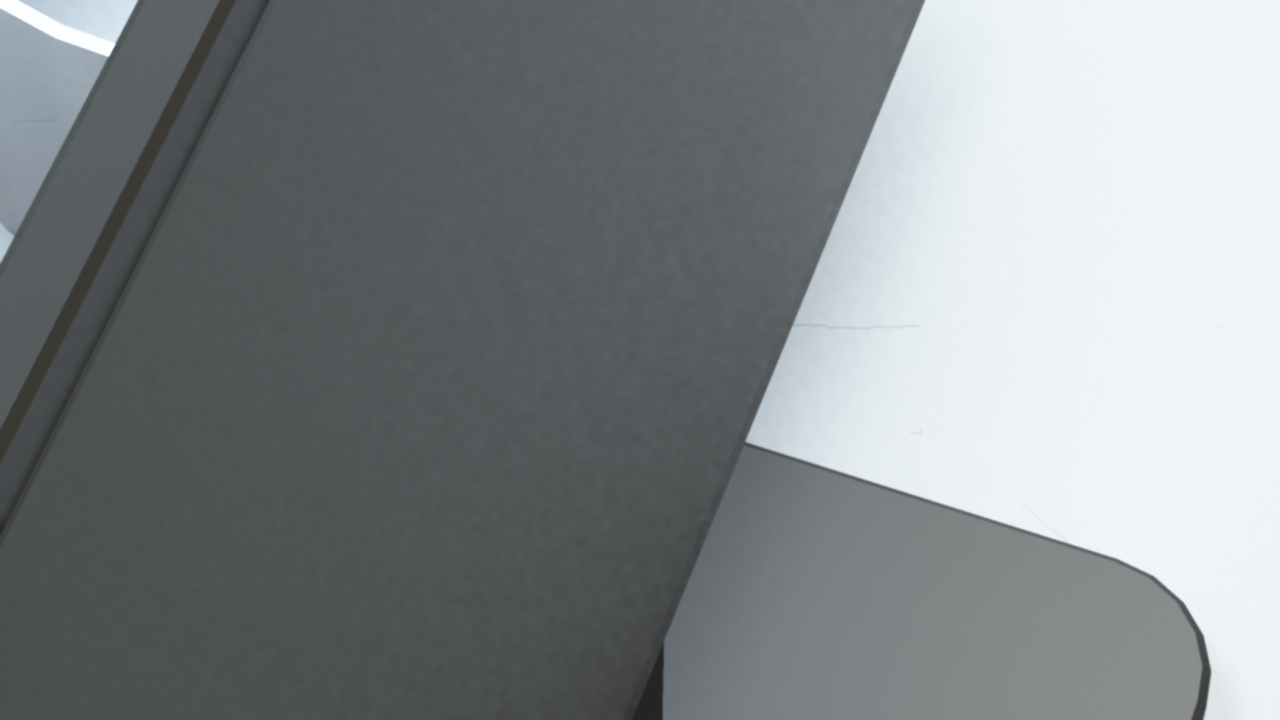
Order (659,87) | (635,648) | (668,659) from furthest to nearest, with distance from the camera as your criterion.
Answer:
(668,659), (635,648), (659,87)

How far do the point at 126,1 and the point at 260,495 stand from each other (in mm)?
517

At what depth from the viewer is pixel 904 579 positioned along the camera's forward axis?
87.0 centimetres

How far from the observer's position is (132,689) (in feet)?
1.381

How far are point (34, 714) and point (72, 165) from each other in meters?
0.050

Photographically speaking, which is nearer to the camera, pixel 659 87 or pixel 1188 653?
pixel 659 87

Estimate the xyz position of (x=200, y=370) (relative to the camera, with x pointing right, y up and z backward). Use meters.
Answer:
(-0.040, -0.001, -0.411)

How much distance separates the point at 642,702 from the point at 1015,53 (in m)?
0.221

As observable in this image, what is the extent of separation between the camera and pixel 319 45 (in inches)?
16.39

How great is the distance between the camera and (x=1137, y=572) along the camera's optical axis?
871 millimetres

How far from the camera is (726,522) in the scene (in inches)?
34.50

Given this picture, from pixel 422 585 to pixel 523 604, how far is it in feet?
0.216

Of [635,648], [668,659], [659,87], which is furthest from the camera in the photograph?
[668,659]

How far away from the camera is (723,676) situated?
0.859 meters

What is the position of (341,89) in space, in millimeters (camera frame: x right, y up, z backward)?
(-29, 26, -429)

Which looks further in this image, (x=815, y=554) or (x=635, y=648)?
(x=815, y=554)

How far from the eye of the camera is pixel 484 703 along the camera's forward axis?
590mm

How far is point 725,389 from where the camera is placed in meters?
0.704

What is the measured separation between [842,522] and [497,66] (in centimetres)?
39.7

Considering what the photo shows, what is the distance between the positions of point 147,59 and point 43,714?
0.194 ft

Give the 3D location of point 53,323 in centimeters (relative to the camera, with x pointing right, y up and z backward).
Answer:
(-4.8, 0.3, -37.0)

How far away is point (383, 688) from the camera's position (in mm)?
527
